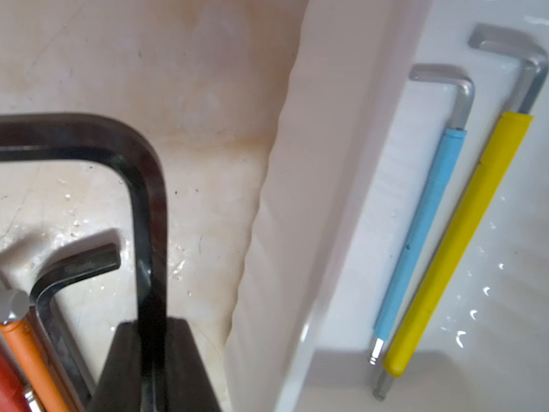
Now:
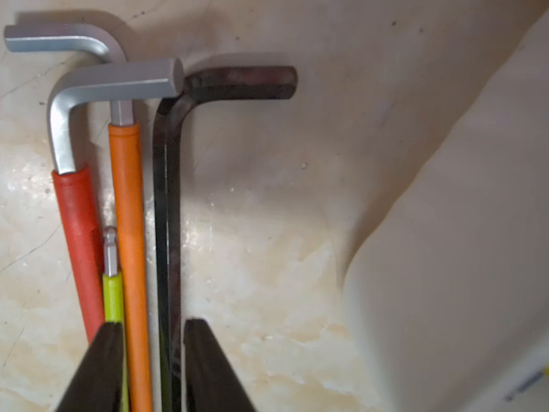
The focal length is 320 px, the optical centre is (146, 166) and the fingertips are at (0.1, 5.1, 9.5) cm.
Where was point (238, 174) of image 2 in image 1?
[113, 314]
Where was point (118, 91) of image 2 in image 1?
out of view
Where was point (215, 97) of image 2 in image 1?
[66, 284]
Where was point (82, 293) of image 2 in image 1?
out of view
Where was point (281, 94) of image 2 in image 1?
[111, 268]
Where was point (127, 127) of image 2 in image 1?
[12, 321]
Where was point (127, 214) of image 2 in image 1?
[37, 374]
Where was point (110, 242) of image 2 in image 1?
[31, 398]
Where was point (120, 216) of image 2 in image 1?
[31, 378]
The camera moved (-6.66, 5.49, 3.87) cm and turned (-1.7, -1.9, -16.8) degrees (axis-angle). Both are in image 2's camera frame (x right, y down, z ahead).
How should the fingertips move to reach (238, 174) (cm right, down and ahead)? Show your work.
In image 1: (113, 314)
Lens distortion: small
Corrected for the turn = (113, 314) rotated by (1.7, 1.9, 16.8) degrees = (85, 288)
Disparity in x = 85 − 238 = -153 px
Pixels from centre = 85 − 146 = -61 px
Depth = (focal length × move right − pixels from centre × move ahead) ÷ disparity = (320 × (-6.66) − (-61) × 3.87) ÷ (-153) = (-2131.2 − (-236.07)) ÷ (-153) = -1895.13 ÷ (-153) = 12.4 cm
Right of the camera = (x − centre x) × depth ÷ focal length = (238 − 146) × 12.4 ÷ 320 = 3.6 cm
Down from the camera = (y − centre y) × depth ÷ focal length = (174 − 166) × 12.4 ÷ 320 = 0.3 cm
Offset = (right, down, depth) − fingertips = (3.6, 0.3, 12.4) − (0.1, 5.1, 9.5) = (3.5, -4.8, 2.9) cm
Would closing now pinch that exact spot? no
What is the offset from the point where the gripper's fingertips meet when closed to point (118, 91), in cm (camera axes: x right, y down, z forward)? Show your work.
In image 1: out of view, so can't triangulate
Depth by eye ≈ 9.6 cm
Right of the camera ≈ -0.8 cm
Down from the camera ≈ -2.1 cm
Offset = (right, down, depth) − fingertips = (-0.8, -2.1, 9.6) − (0.1, 5.1, 9.5) = (-0.9, -7.2, 0.1) cm
Would closing now pinch that exact spot? no
